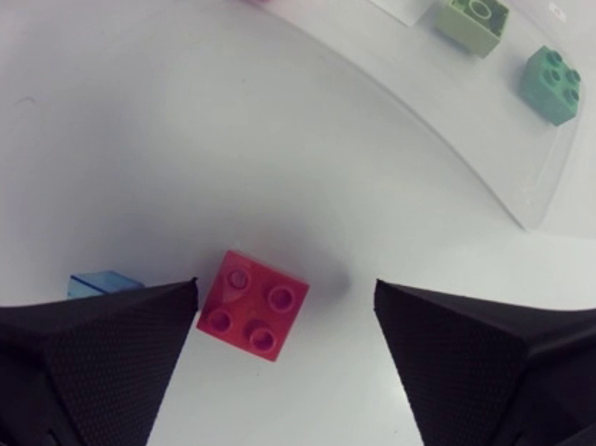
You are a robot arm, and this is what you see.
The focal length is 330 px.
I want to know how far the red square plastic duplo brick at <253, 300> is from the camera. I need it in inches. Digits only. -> 4.3
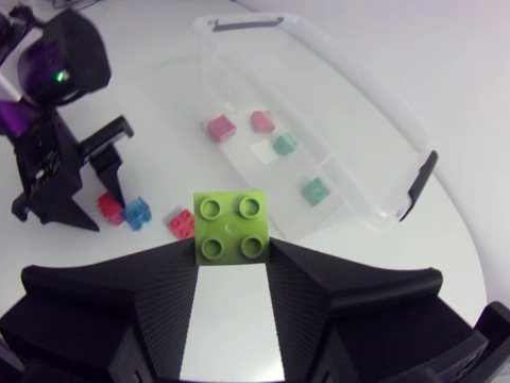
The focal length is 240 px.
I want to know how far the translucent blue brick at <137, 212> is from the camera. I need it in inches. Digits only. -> 10.2
